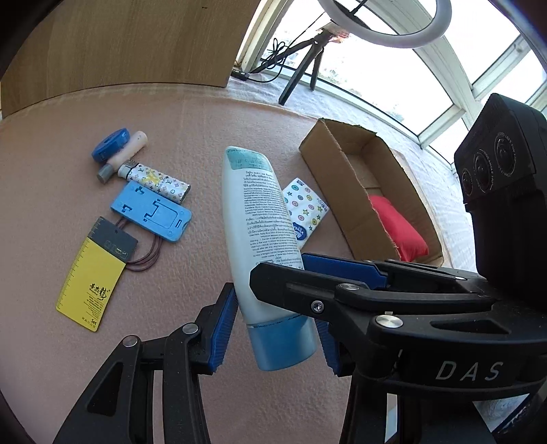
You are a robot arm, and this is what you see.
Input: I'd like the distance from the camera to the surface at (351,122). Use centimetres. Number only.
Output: 47.9
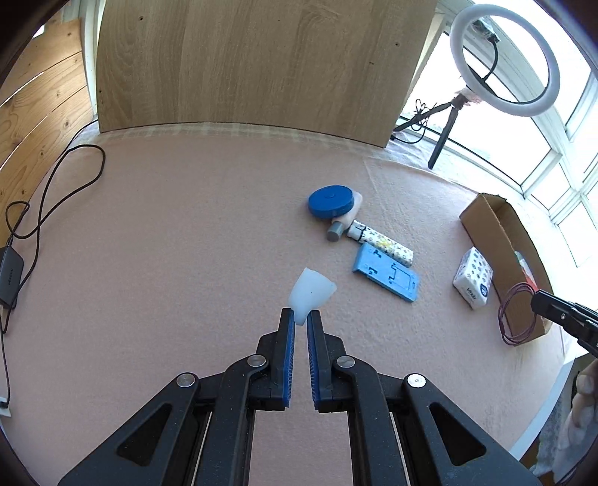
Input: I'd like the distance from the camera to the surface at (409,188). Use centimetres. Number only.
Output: 33.5
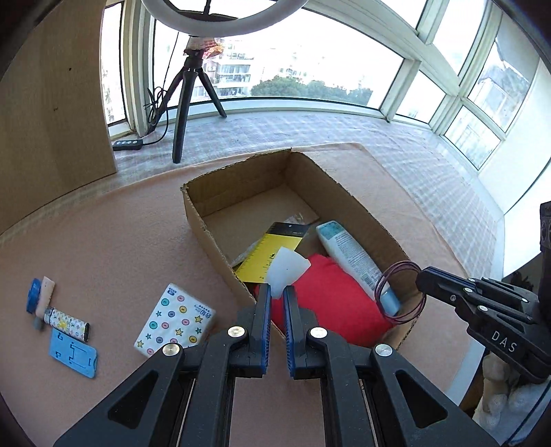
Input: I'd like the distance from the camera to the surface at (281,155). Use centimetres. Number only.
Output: 27.6
